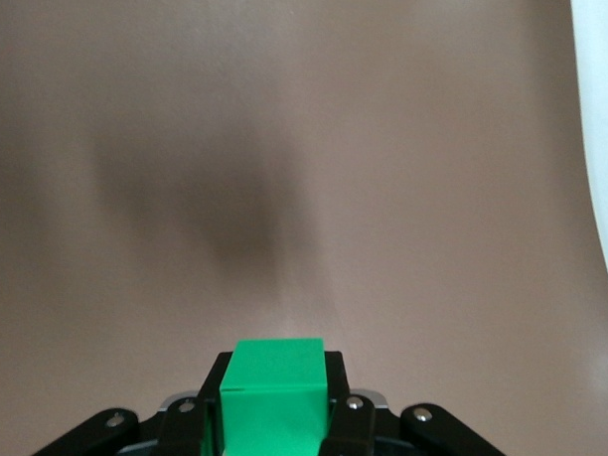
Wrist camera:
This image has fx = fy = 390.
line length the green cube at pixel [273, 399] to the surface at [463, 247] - 21.7 cm
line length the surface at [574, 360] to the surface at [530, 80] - 22.0 cm
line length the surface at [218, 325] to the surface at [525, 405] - 23.8 cm
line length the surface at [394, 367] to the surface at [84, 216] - 24.0 cm
